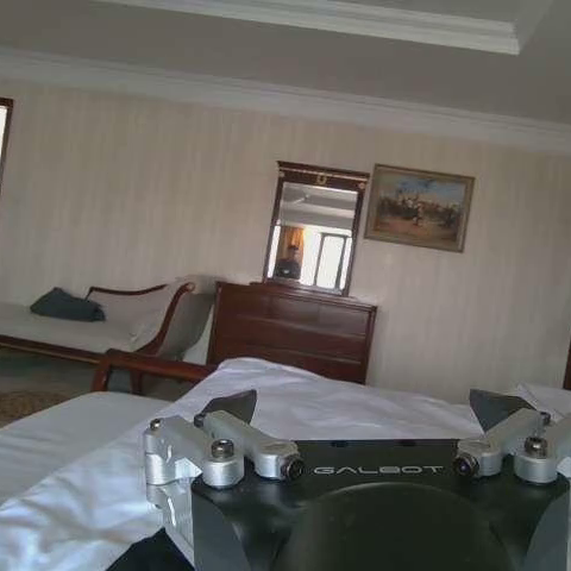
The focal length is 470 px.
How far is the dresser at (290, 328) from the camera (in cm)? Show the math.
Real size ~ 110.2 cm
Opposite edges: (213, 320), (371, 338)
Size in the image = sqrt((371 - 213)**2 + (338 - 320)**2) = 159 px
Depth = focal length * real size / size in the image = 470 * 110.2 / 159 = 325.7 cm
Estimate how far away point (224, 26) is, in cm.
284.8
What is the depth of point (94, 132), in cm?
375.3
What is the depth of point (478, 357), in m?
3.594
